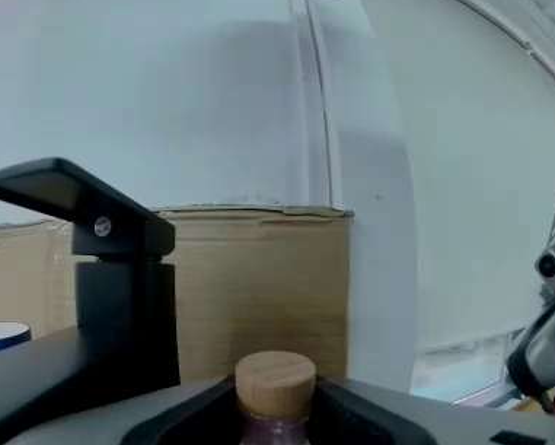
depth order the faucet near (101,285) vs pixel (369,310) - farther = pixel (369,310)
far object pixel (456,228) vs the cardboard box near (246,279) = pixel (456,228)
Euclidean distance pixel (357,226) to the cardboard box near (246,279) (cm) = 12
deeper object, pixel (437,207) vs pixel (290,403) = pixel (437,207)
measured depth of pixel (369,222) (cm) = 22
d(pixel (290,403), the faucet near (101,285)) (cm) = 10
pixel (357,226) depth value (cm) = 22
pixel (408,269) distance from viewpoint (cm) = 21
